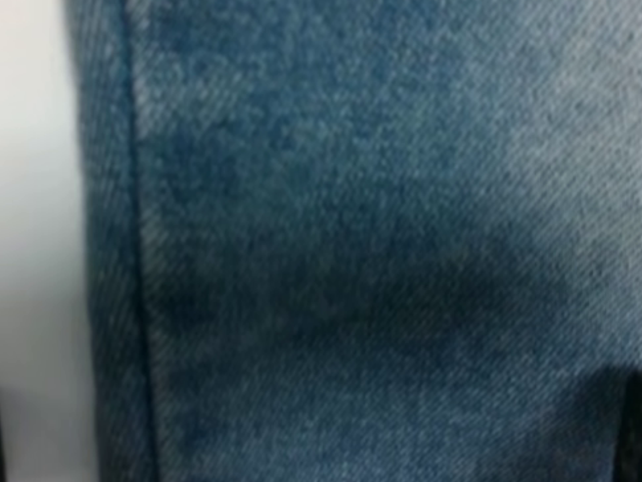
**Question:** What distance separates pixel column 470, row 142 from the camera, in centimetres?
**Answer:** approx. 10.6 centimetres

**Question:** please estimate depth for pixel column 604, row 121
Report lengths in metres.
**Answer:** approx. 0.108 metres

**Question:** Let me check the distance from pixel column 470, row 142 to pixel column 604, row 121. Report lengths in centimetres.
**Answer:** approx. 1.8 centimetres

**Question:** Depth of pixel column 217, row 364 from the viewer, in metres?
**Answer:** approx. 0.114 metres

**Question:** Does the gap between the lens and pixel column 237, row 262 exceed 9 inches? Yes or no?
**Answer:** no

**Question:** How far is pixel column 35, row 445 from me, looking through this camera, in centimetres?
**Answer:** approx. 12.1 centimetres

